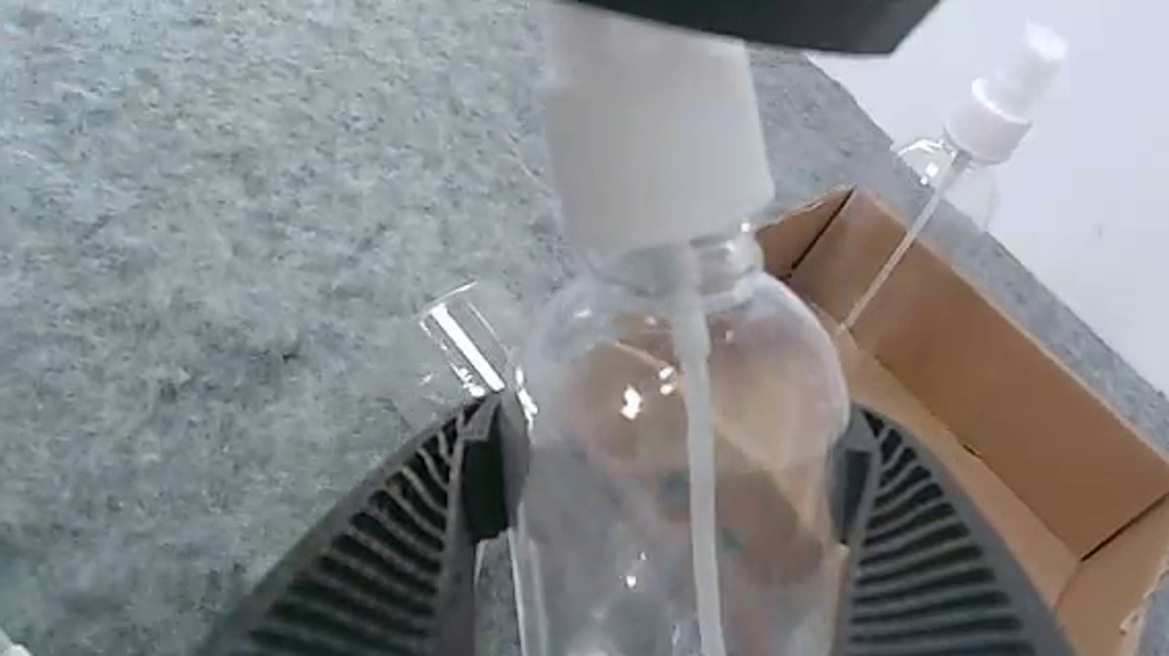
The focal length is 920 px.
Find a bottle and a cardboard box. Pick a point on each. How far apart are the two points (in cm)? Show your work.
Bottle: at (677, 404), depth ~ 10.5 cm
Cardboard box: at (1083, 499), depth ~ 32.7 cm
Offset in the image plane ~ 16.4 cm
Depth offset = 32.7 - 10.5 = 22.2 cm
Distance = sqrt(offset in the image plane**2 + depth offset**2) = sqrt(16.4**2 + 22.2**2) = 27.6 cm
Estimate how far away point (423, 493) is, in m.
0.105
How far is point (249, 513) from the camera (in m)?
0.219
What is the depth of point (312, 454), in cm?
23.7
